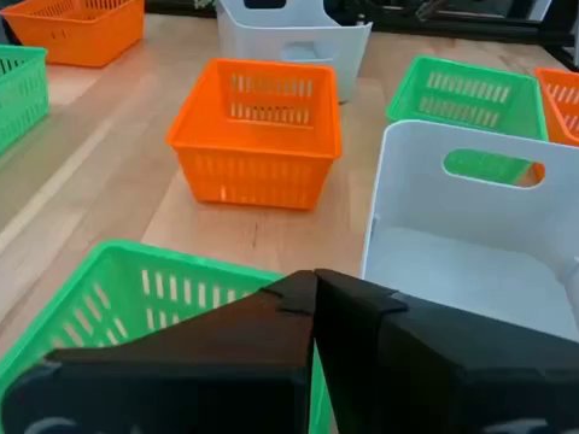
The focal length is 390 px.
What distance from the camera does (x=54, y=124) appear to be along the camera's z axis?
1.207 ft

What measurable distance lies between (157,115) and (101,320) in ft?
0.89

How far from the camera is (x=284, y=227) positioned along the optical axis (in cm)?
28.5

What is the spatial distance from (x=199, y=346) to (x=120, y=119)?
1.272 feet

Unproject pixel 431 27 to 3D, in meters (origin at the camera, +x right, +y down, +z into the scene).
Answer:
(0.240, -0.323, 0.670)

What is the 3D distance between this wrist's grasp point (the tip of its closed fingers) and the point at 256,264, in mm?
149

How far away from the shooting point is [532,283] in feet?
0.85

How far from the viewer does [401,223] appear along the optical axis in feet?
0.94

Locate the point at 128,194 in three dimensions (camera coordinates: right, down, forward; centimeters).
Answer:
(-12.5, -1.7, 29.9)

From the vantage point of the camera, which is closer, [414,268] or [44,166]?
[414,268]

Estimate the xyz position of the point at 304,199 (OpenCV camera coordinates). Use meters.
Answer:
(0.011, -0.013, 0.290)

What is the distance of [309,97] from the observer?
375mm

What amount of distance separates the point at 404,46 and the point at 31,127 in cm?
53.0

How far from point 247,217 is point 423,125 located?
135 mm

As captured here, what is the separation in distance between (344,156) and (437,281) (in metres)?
0.15

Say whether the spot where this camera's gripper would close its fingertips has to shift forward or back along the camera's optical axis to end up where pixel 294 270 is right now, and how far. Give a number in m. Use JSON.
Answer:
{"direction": "forward", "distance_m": 0.145}

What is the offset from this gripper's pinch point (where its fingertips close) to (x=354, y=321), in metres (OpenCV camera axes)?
(0.005, -0.001, -0.037)

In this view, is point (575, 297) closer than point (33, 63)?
Yes

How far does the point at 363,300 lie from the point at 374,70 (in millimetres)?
518

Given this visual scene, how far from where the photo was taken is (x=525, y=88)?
1.235ft

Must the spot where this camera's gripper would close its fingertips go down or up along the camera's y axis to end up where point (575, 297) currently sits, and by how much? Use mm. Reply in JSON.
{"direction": "down", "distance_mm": 30}

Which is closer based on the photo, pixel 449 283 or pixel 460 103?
pixel 449 283

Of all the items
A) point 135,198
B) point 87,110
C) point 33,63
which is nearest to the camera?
point 135,198

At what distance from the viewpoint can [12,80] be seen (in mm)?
320

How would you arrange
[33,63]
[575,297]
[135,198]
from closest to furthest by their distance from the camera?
[575,297] → [135,198] → [33,63]

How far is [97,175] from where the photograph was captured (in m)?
0.31

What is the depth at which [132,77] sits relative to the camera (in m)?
0.46
